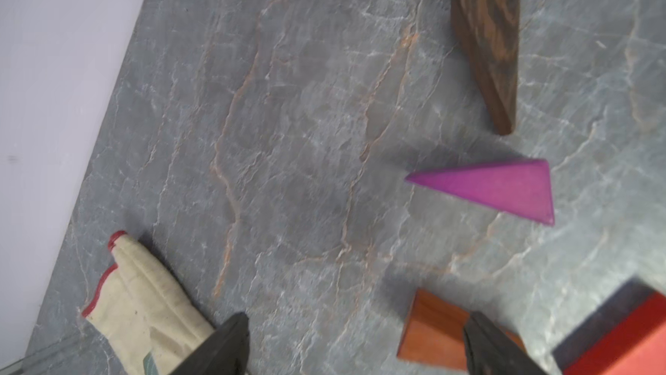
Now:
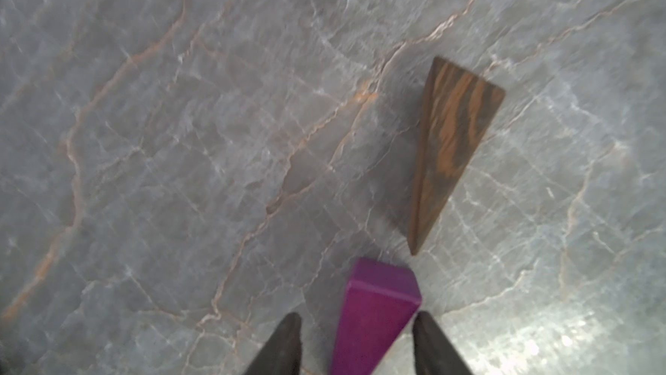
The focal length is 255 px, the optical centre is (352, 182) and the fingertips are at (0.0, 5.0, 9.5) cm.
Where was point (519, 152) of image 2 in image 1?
[559, 23]
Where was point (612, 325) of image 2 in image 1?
out of view
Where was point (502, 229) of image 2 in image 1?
[563, 94]
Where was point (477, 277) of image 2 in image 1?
[551, 144]
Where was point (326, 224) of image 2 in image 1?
[409, 151]
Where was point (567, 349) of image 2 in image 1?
[662, 175]
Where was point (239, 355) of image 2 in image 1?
[373, 271]
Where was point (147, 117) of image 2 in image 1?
[259, 128]
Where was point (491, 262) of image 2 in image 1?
[561, 127]
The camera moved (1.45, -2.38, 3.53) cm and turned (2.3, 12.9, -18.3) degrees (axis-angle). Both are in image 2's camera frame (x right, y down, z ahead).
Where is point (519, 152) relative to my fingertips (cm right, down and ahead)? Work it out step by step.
In image 1: (559, 23)
Lens distortion: small, but non-square pixels can throw off triangulation
Depth ≈ 10.8 cm
Right of the camera = (x − centre x) × depth ÷ focal length = (519 − 352) × 10.8 ÷ 255 = 7.1 cm
Down from the camera = (y − centre y) × depth ÷ focal length = (152 − 182) × 10.8 ÷ 255 = -1.3 cm
From the fingertips = (right, down, depth) − fingertips = (7.1, -1.3, 10.8) − (0.0, 5.0, 9.5) = (7.1, -6.3, 1.3) cm
Would closing now pinch that exact spot? no
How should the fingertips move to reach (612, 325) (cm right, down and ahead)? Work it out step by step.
In image 1: out of view, so can't triangulate
Depth ≈ 10.3 cm
Right of the camera ≈ 10.6 cm
Down from the camera ≈ 5.4 cm
From the fingertips = (right, down, depth) − fingertips = (10.6, 5.4, 10.3) − (0.0, 5.0, 9.5) = (10.6, 0.4, 0.8) cm
Would closing now pinch that exact spot? no
